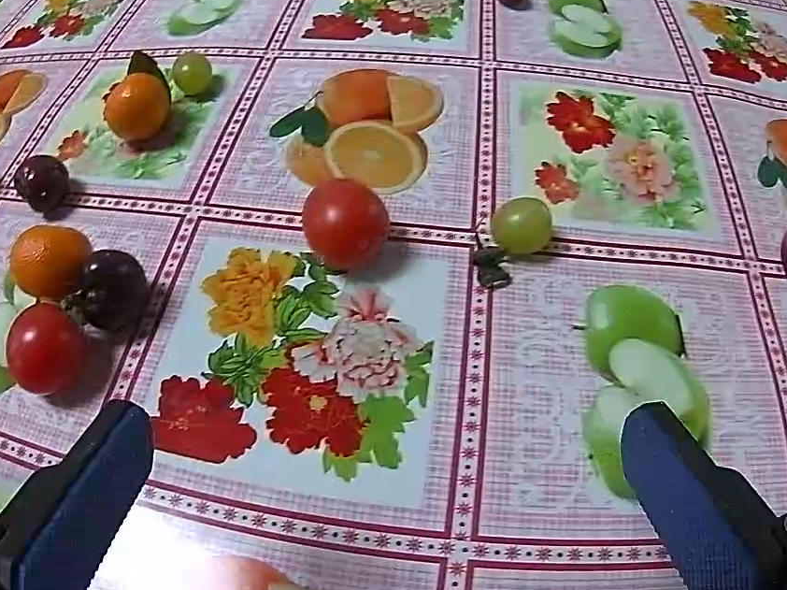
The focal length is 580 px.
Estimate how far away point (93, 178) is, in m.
0.258
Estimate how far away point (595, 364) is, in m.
0.191
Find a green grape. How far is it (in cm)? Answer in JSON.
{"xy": [522, 223], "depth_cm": 21.3}
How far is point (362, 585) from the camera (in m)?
0.144
